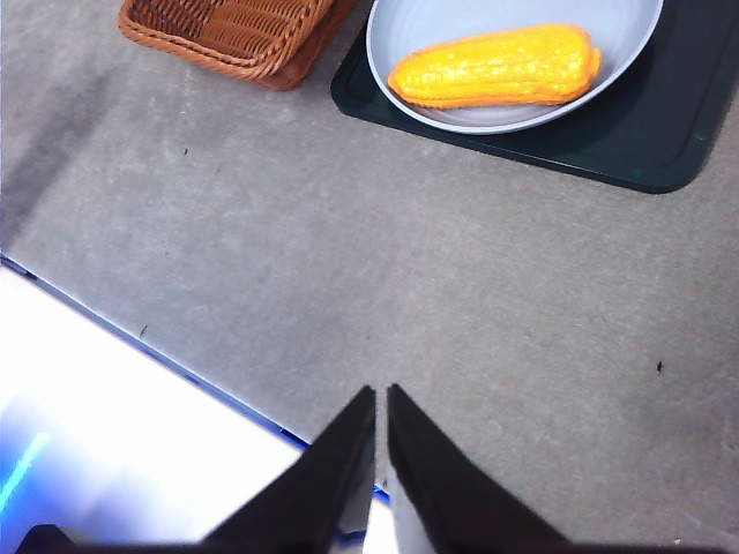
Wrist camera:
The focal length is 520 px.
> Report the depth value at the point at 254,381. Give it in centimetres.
35
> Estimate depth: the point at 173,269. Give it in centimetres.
41
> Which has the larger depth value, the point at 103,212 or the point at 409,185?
point at 103,212
